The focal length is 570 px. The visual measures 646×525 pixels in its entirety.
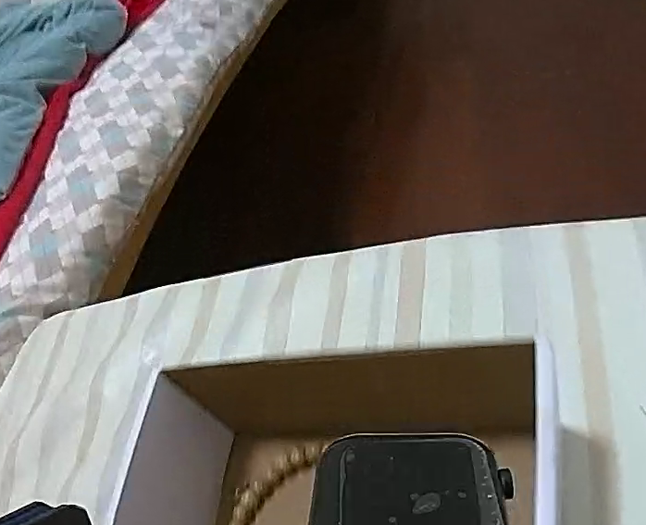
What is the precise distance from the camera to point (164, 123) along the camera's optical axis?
698 millimetres

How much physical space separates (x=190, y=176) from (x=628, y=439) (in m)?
1.37

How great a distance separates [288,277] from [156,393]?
0.14 metres

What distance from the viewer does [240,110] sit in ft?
5.28

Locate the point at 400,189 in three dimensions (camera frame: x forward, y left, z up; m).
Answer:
(1.094, -0.145, 0.143)

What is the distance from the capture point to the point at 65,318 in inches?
18.28

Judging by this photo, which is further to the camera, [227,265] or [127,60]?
[227,265]

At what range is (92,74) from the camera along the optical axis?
81.7cm

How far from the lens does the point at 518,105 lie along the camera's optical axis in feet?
3.76

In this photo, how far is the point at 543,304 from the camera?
27.5 centimetres

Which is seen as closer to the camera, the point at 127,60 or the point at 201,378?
the point at 201,378

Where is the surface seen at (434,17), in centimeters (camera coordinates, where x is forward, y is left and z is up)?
(160.5, -30.5, 76.0)

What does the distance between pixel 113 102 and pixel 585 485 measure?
0.72 metres

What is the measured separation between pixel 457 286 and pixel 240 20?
81.9cm

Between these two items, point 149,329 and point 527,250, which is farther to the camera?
point 149,329

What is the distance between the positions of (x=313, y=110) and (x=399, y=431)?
4.184 feet

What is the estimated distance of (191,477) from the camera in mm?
260

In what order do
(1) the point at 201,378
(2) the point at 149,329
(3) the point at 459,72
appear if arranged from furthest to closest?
(3) the point at 459,72, (2) the point at 149,329, (1) the point at 201,378

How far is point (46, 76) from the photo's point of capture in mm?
740

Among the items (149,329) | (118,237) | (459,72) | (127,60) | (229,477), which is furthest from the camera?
(459,72)

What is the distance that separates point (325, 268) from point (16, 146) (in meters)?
0.52

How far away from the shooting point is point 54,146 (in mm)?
682

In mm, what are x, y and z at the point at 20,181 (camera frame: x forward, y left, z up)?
(631, 372, 116)
